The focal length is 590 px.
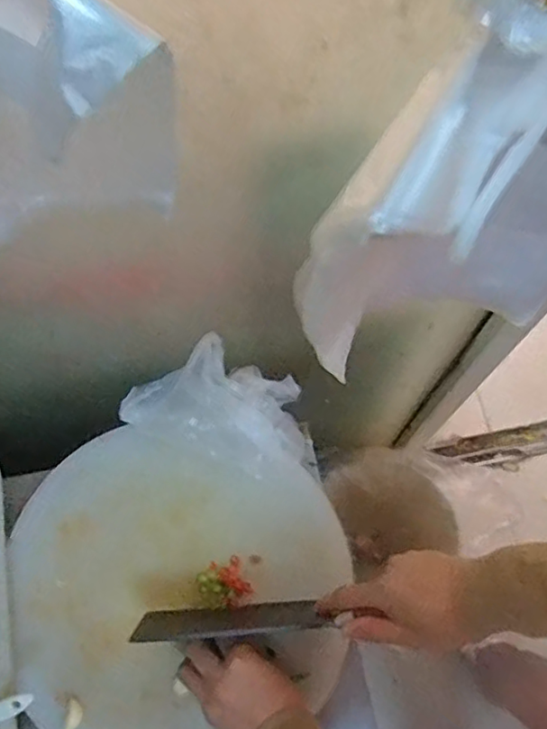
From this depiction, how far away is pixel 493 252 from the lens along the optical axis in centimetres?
53.3

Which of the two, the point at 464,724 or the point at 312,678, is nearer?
the point at 312,678

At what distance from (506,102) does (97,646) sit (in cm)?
58.9

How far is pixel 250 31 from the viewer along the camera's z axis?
32.5 centimetres

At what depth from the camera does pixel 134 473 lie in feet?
2.130

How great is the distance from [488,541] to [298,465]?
0.629 metres

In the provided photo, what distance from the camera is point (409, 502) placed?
1118 millimetres

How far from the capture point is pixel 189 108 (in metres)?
0.357

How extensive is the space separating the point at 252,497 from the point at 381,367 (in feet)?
0.954

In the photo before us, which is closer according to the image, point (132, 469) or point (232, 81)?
point (232, 81)

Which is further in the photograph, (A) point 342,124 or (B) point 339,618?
(B) point 339,618

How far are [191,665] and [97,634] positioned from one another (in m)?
0.124

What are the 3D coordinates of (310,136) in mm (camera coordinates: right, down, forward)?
(22, -143, 400)

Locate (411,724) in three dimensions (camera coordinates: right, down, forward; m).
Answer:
(0.317, 0.836, 1.308)

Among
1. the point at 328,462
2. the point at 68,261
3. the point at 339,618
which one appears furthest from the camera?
the point at 328,462

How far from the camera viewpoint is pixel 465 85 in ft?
1.077

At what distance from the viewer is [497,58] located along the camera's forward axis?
1.079 feet

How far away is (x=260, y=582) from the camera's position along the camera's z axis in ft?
2.001

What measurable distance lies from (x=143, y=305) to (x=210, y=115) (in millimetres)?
233

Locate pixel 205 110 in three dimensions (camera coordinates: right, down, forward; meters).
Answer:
(-0.040, -0.145, 0.361)

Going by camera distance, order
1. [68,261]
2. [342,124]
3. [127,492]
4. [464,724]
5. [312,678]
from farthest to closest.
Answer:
[464,724] → [127,492] → [312,678] → [68,261] → [342,124]

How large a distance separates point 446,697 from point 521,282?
46.70 inches

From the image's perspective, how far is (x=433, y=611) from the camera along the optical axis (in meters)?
0.482
